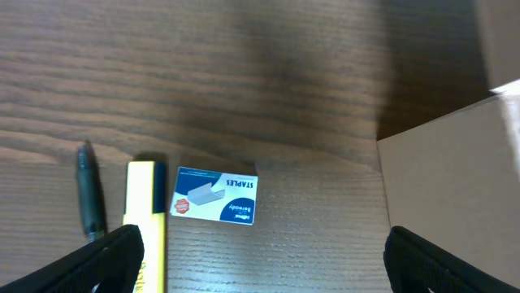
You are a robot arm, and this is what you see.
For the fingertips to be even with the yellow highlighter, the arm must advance 2.3 inches.
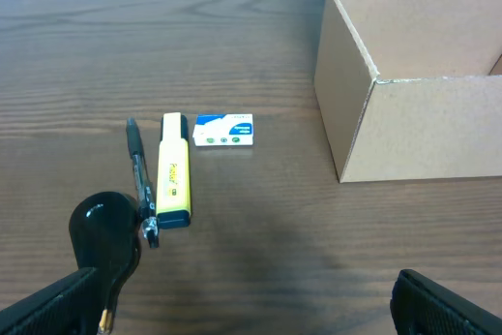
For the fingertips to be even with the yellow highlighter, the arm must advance 6.0 inches.
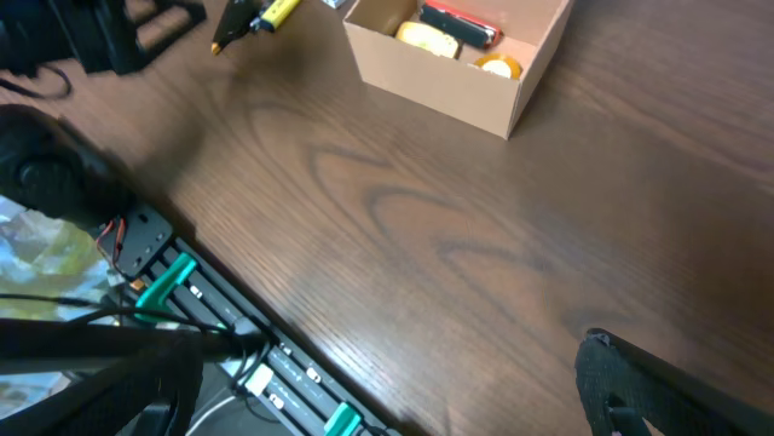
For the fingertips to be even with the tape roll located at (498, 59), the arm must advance 15.9 inches.
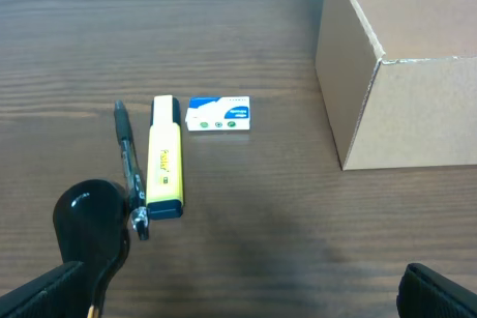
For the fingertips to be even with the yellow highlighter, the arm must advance 6.2 inches.
